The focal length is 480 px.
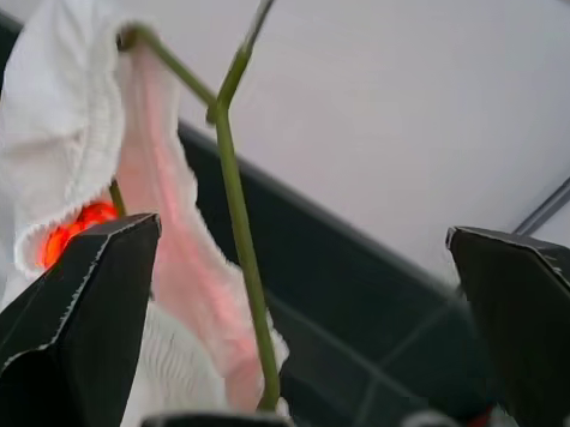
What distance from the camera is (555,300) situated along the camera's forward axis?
0.235ft

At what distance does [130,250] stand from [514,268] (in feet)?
0.219

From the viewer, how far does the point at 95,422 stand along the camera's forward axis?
0.067m

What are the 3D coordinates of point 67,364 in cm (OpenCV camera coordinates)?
(-2.8, 1.9, 5.9)

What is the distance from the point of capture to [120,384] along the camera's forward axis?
7.7 cm

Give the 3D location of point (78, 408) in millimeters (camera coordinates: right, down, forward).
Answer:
(-28, 26, 62)

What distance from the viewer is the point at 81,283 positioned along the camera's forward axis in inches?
2.59

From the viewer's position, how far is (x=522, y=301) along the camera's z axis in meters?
0.079

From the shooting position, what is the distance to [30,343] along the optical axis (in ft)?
0.189

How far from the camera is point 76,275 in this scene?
6.7 cm

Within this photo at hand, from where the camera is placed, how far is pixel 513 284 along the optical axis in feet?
0.268
